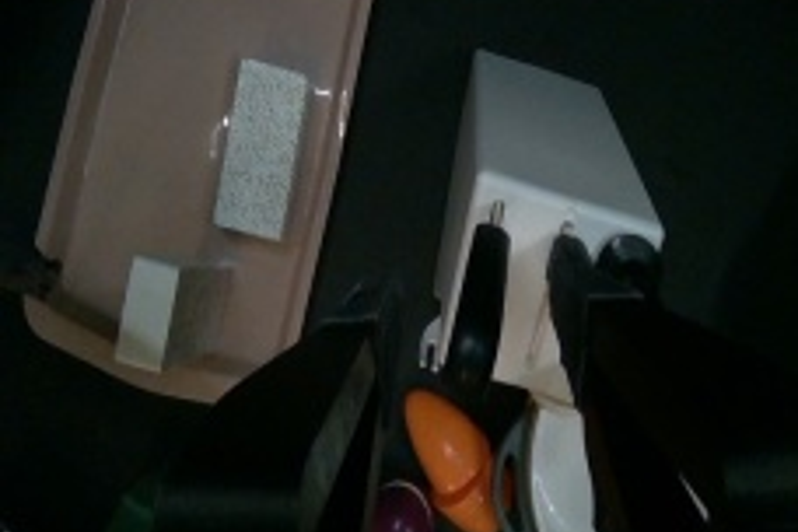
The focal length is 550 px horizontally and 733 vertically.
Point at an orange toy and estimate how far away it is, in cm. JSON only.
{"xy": [439, 439], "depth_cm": 29.3}
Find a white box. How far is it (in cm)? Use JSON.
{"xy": [533, 173], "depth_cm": 20.5}
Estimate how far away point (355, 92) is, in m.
0.327
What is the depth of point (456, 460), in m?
0.290
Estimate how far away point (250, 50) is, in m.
0.324
